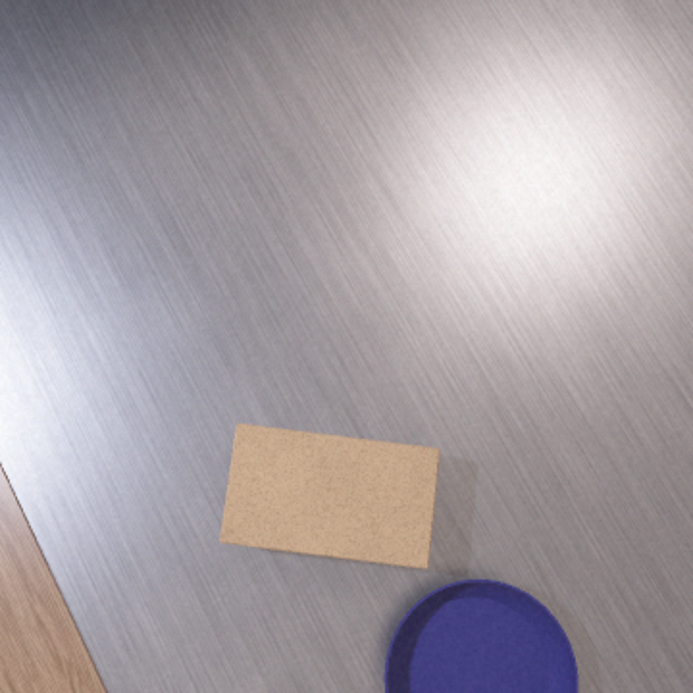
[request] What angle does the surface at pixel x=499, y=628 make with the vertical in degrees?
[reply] 90 degrees
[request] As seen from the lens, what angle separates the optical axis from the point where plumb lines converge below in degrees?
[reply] 11 degrees
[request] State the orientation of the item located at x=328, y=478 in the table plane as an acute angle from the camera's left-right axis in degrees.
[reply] 7 degrees
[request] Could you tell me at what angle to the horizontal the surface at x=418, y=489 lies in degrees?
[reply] 0 degrees
